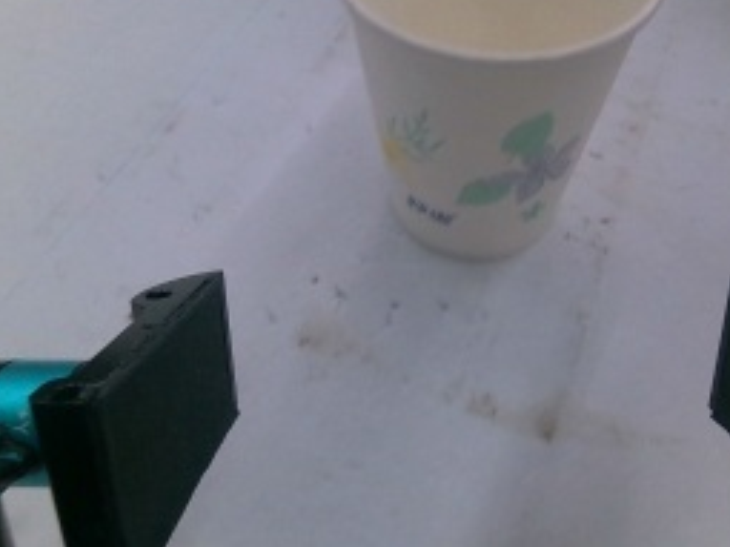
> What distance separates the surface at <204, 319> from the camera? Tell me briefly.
Depth: 9.7 cm.
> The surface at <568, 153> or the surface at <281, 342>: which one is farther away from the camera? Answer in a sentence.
The more distant is the surface at <281, 342>.
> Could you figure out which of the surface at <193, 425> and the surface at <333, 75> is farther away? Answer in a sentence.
The surface at <333, 75> lies farther out.
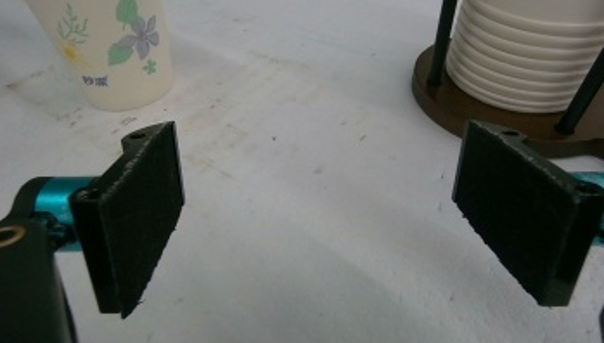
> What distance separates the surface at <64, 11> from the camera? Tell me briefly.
Depth: 16.5 cm.
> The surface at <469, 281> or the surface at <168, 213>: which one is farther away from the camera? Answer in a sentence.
The more distant is the surface at <469, 281>.
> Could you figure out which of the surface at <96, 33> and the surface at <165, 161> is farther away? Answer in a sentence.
The surface at <96, 33> lies farther out.
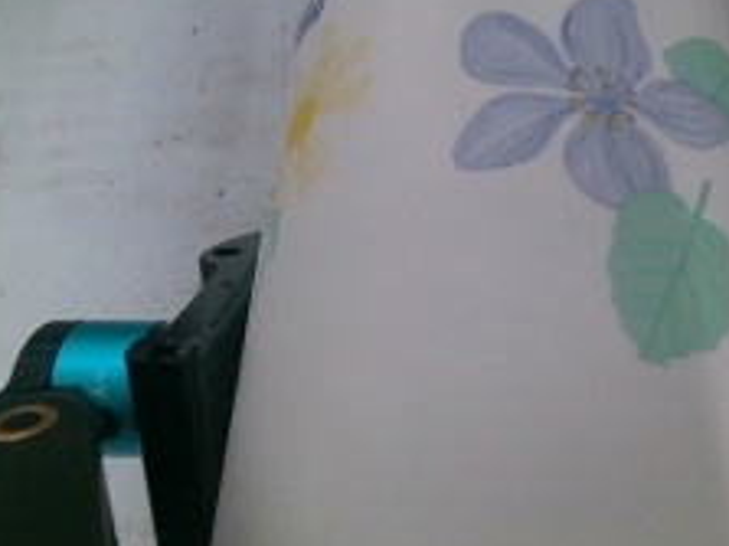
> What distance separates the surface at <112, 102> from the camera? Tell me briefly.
Depth: 25.8 cm.
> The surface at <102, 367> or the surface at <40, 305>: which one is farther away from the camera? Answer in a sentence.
The more distant is the surface at <40, 305>.
